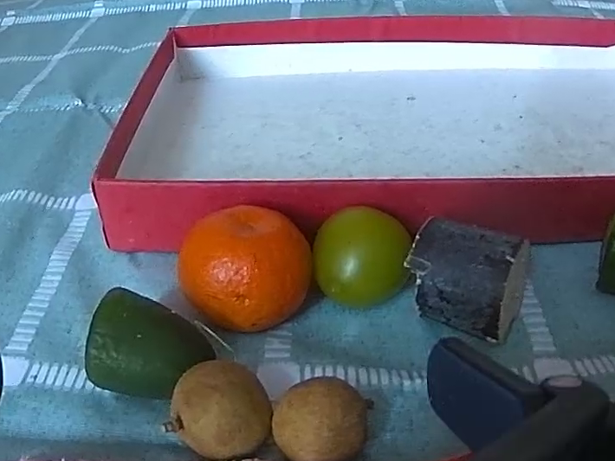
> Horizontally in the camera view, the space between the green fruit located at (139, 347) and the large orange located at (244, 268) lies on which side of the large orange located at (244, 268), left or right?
left
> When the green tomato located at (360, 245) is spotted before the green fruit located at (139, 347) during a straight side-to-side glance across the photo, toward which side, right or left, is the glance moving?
left
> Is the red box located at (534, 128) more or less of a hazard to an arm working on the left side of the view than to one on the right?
less
